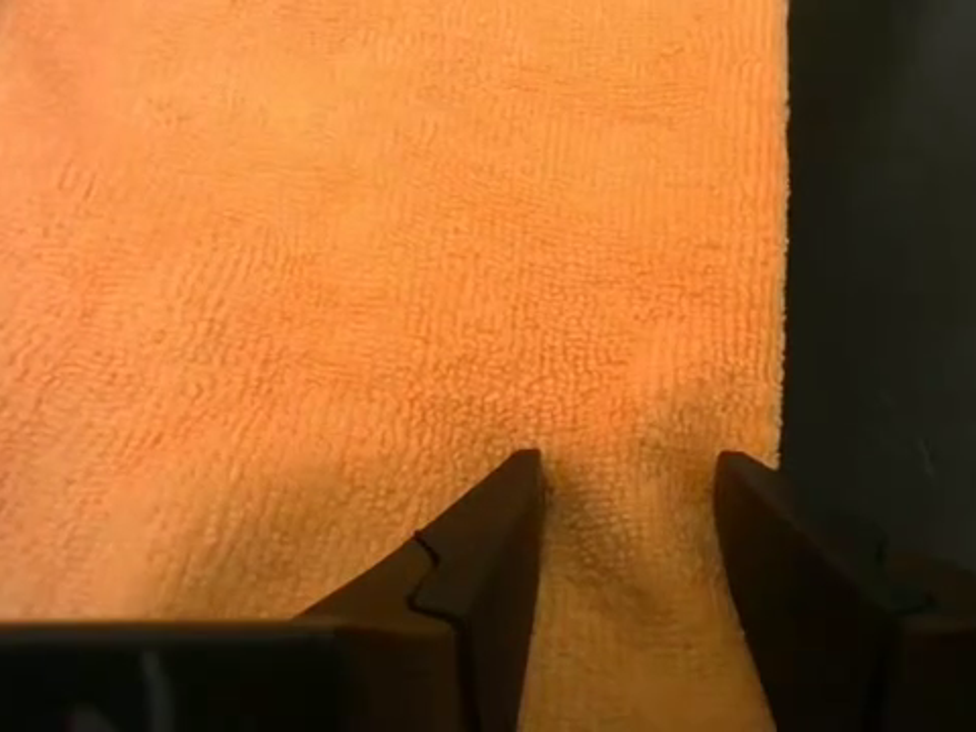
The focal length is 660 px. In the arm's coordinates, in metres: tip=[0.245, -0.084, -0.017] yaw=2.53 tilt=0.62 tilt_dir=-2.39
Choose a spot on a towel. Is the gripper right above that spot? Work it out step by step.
Towel: pixel (350, 242)
Spot straight below the gripper: (631, 487)
Offset right in the picture: about -0.049 m
Offset up in the picture: about 0.042 m
Picture right, in the arm's axes = (cos(yaw), sin(yaw)) = (cos(2.53), sin(2.53)) = (-0.819, 0.574)
Picture up, in the arm's axes = (-sin(yaw), cos(yaw)) = (-0.574, -0.819)
Move = offset right * picture right + offset up * picture up = -0.049 * (-0.819, 0.574) + 0.042 * (-0.574, -0.819) = (0.016, -0.063) m
Target = tip + move = (0.245, -0.084) + (0.016, -0.063) = (0.261, -0.147) m
Length of the move = sqrt(0.016^2 + (-0.063)^2) = 0.065 m
Lined up (within 0.02 m)? 0.065 >= 0.02, so no
